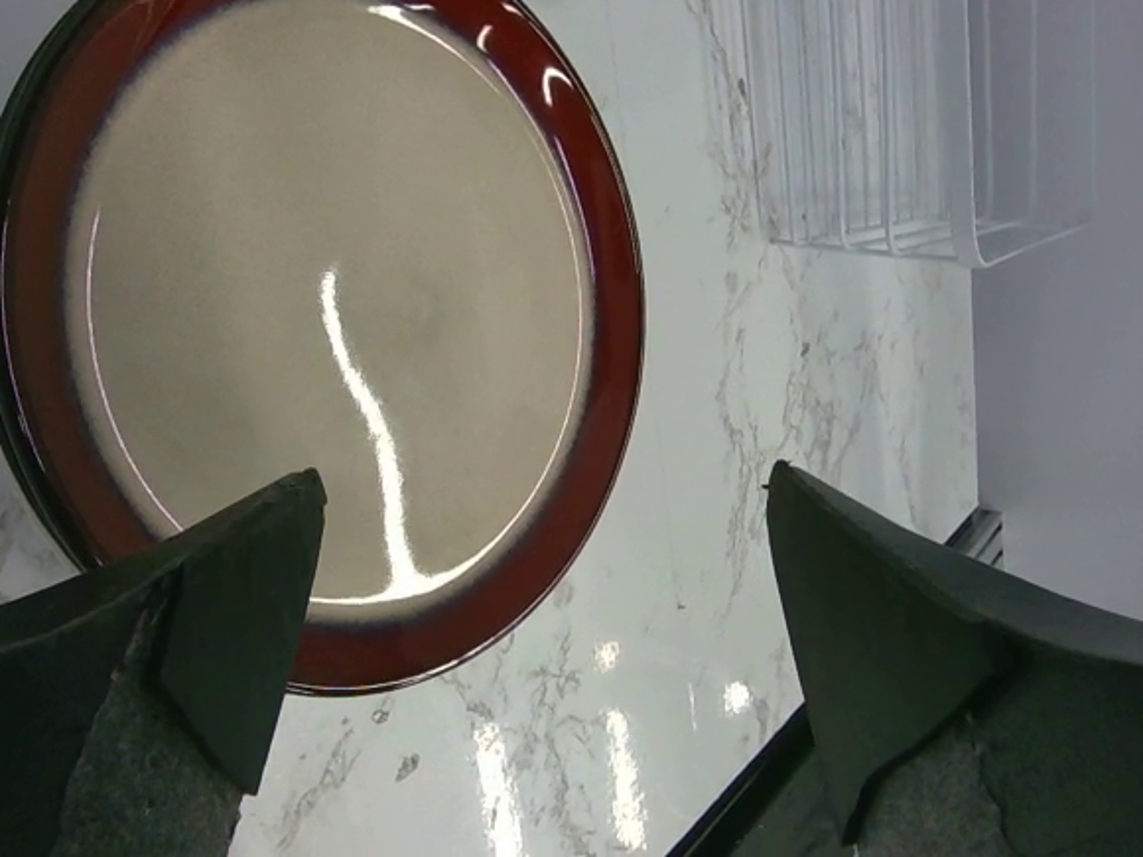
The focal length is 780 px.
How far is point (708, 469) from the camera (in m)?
0.410
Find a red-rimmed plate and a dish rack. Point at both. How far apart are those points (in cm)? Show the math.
Red-rimmed plate: pixel (304, 211), depth ≈ 20.2 cm
Dish rack: pixel (921, 40), depth ≈ 62.1 cm
Gap in the image plane ≈ 43.6 cm
Depth gap = 62.1 - 20.2 = 41.9 cm
Straight-line distance = √(gap in the image plane² + depth gap²) = √(43.6² + 41.9²) = 60.5 cm
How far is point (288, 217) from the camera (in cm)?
19.8
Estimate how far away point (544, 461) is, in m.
0.268
